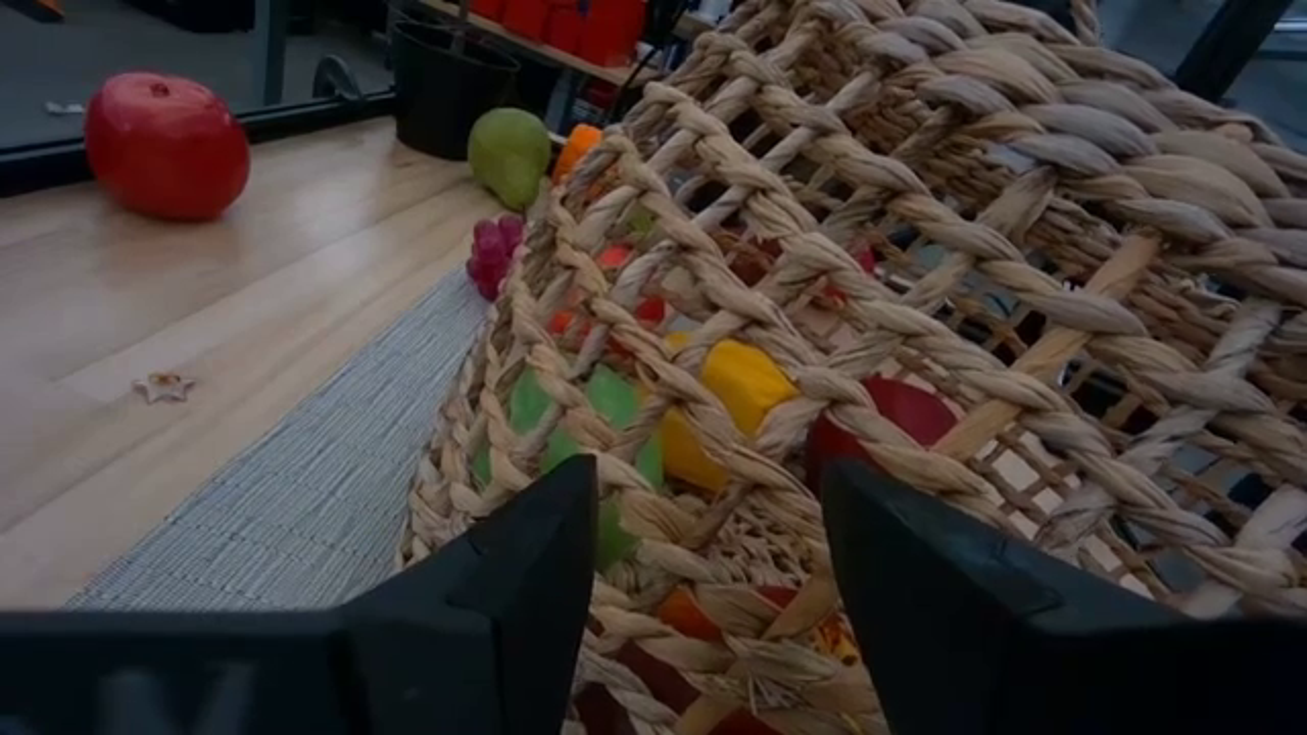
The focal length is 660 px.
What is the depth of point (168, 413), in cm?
27.5
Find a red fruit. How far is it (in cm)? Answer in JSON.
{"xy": [166, 135], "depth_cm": 36.6}
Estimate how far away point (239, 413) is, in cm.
28.8
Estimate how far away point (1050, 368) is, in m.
0.114
